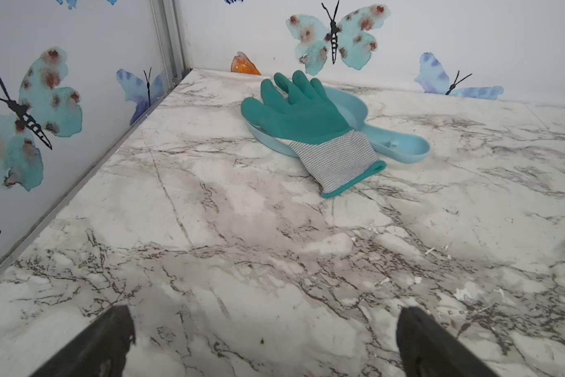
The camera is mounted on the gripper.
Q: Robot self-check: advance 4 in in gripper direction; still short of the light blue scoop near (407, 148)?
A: Yes.
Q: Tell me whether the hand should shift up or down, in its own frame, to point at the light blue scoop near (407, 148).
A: Down.
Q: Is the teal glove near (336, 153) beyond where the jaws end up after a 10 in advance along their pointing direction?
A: No.
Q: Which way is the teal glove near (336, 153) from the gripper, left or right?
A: Right.
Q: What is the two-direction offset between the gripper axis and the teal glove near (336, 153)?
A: Right: 2.8 in, then down: 1.0 in.
